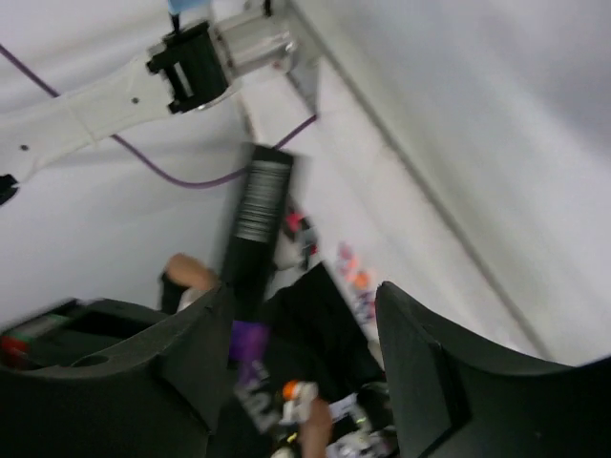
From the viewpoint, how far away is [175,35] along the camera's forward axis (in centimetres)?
40.1

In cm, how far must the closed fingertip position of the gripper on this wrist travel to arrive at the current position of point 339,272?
68.3

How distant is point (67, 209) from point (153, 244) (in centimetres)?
37.9

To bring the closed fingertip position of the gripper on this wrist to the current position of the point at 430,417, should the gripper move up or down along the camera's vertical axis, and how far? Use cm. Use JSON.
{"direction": "down", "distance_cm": 2.0}

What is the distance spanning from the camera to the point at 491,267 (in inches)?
12.35

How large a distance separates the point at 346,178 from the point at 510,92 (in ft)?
1.035

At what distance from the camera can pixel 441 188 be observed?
0.326 meters

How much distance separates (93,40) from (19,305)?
3.502ft

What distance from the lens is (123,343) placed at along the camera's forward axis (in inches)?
3.39

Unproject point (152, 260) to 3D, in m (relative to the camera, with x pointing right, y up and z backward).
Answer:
(-0.662, -0.112, -1.546)

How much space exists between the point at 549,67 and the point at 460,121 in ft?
0.257

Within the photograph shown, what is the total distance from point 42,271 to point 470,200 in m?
1.435

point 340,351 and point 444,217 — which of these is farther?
point 340,351

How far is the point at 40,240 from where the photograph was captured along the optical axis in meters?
1.170

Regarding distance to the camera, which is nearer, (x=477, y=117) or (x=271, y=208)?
(x=271, y=208)

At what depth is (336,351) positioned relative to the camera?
3.360 ft

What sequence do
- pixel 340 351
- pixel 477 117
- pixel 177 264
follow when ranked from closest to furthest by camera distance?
pixel 477 117 < pixel 340 351 < pixel 177 264

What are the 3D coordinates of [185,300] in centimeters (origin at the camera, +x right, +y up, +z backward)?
(-37.2, -19.4, -109.9)

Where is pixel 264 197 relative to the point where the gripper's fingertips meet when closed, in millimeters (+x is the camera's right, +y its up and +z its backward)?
(-24, 43, -66)

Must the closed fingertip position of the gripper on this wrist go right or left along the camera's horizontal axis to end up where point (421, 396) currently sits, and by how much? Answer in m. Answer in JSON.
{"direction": "right", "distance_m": 0.029}

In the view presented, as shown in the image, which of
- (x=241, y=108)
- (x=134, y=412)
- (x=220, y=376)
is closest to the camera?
(x=134, y=412)

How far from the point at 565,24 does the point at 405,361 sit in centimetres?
17.2

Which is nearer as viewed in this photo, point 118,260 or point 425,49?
point 425,49

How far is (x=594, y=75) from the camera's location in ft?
0.555

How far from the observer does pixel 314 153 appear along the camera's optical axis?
599 mm

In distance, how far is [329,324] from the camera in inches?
40.81

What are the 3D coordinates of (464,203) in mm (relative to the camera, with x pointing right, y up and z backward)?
(124, 25, -305)
